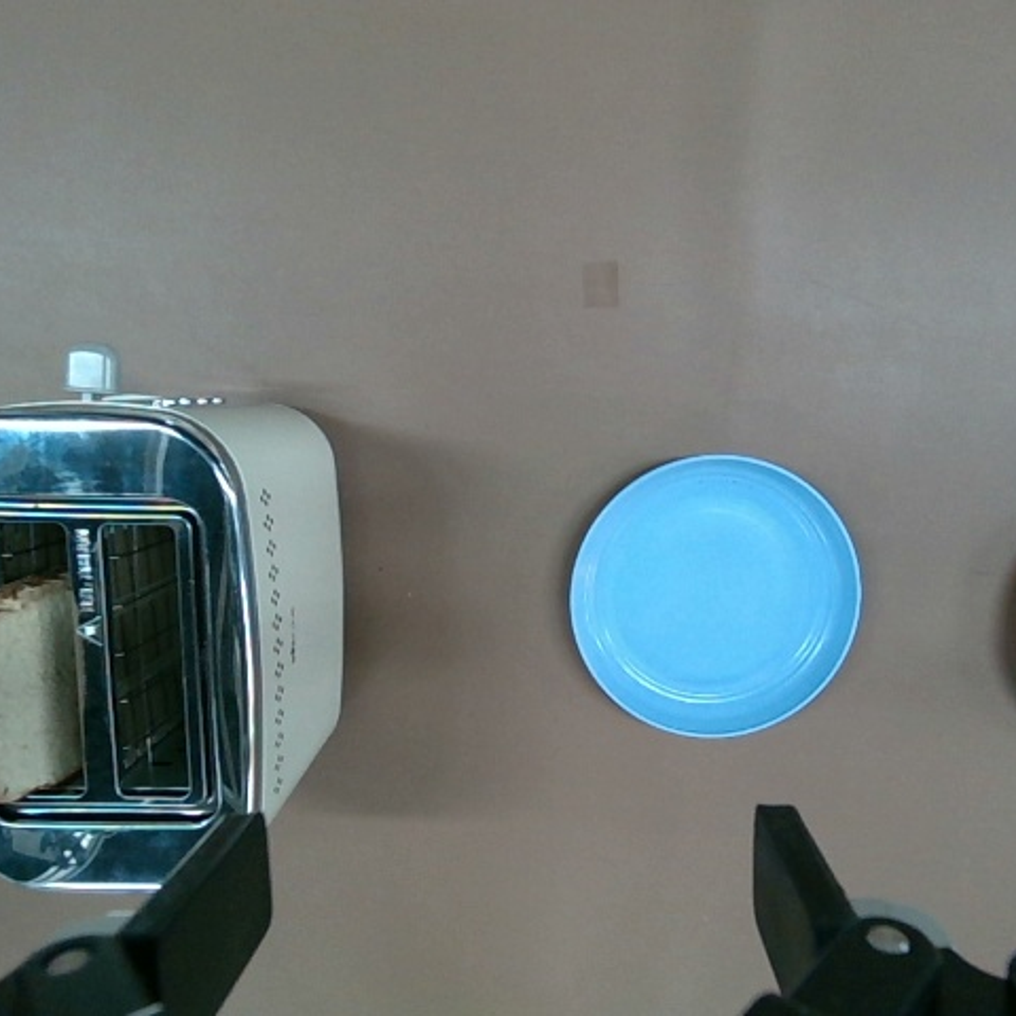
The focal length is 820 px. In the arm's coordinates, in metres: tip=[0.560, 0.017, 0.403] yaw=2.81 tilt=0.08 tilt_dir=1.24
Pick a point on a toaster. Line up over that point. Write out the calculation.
Toaster: pixel (189, 519)
Spot straight below the gripper: (555, 507)
Gap right in the image ≈ -0.169 m
Gap up in the image ≈ 0.026 m
Image right, in the arm's axes = (cos(yaw), sin(yaw)) = (cos(2.81), sin(2.81)) = (-0.946, 0.326)
Image up, in the arm's axes = (-sin(yaw), cos(yaw)) = (-0.326, -0.946)
Move = gap right × image right + gap up × image up = -0.169 × (-0.946, 0.326) + 0.026 × (-0.326, -0.946) = (0.151, -0.080) m
Target = tip + move = (0.560, 0.017) + (0.151, -0.080) = (0.711, -0.063) m
Length of the move = √(0.151² + (-0.080)²) = 0.171 m
Already lined up (within 0.02 m)? 0.171 ≥ 0.02, so no
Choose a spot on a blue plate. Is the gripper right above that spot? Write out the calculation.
Blue plate: pixel (716, 576)
Spot straight below the gripper: (555, 507)
Gap right in the image ≈ 0.111 m
Gap up in the image ≈ -0.050 m
Image right, in the arm's axes = (cos(yaw), sin(yaw)) = (cos(2.81), sin(2.81)) = (-0.946, 0.326)
Image up, in the arm's axes = (-sin(yaw), cos(yaw)) = (-0.326, -0.946)
Move = gap right × image right + gap up × image up = 0.111 × (-0.946, 0.326) + (-0.050) × (-0.326, -0.946) = (-0.089, 0.083) m
Target = tip + move = (0.560, 0.017) + (-0.089, 0.083) = (0.471, 0.100) m
Length of the move = √((-0.089)² + 0.083²) = 0.122 m
Lined up (within 0.02 m)? 0.122 ≥ 0.02, so no
